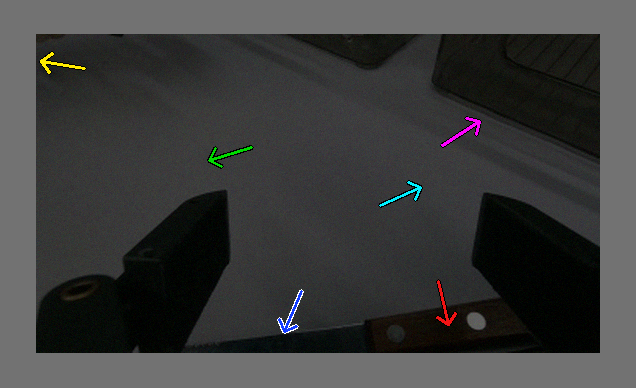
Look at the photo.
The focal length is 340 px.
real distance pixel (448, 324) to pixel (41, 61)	34.2cm
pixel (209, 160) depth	18.3cm
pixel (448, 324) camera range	11.6cm
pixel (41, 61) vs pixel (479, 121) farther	Pixel (41, 61)
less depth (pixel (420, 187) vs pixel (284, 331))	Pixel (284, 331)
